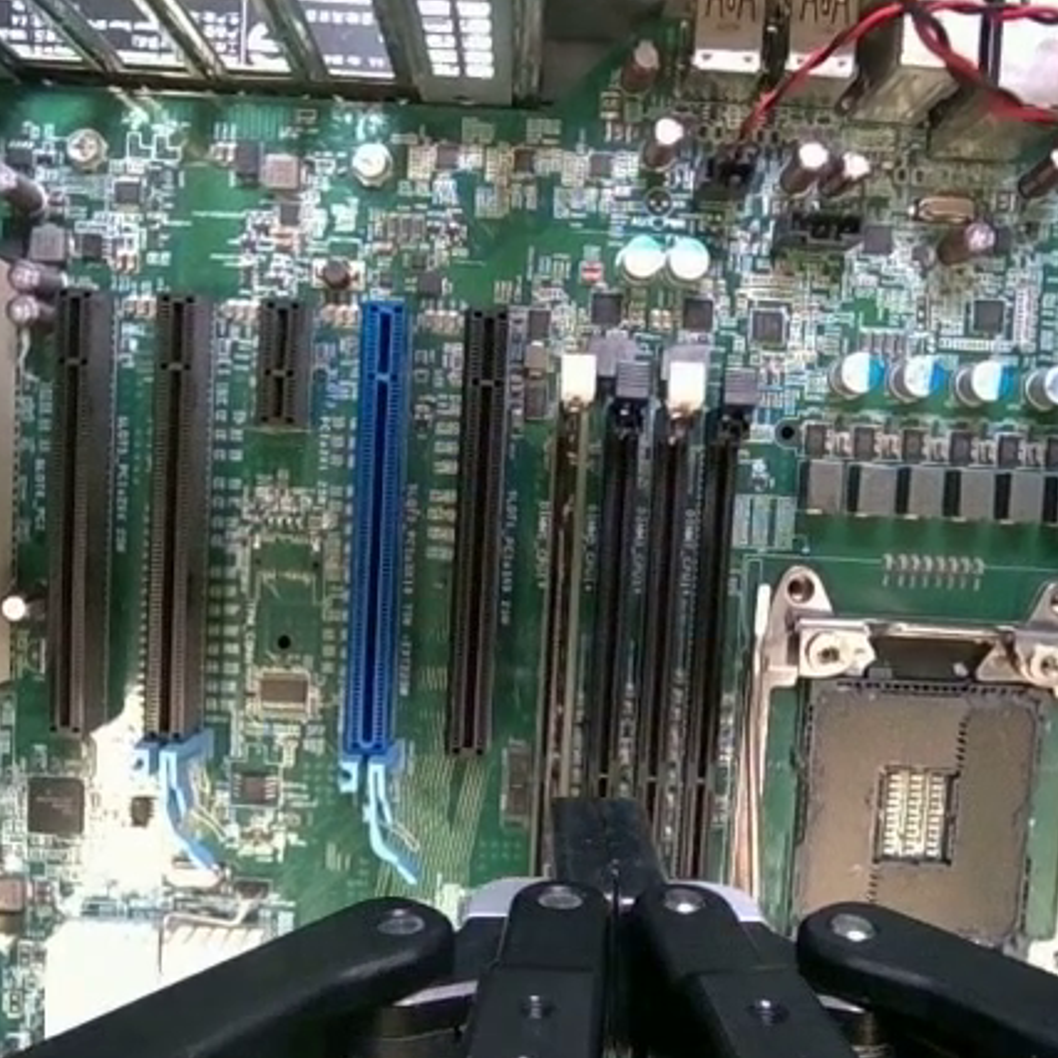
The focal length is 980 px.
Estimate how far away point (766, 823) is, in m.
0.21
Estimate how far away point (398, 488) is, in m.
0.20
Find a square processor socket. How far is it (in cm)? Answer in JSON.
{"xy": [920, 791], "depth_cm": 20.5}
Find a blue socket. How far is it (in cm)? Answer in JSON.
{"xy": [378, 527], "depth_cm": 19.4}
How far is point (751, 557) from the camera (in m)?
0.20
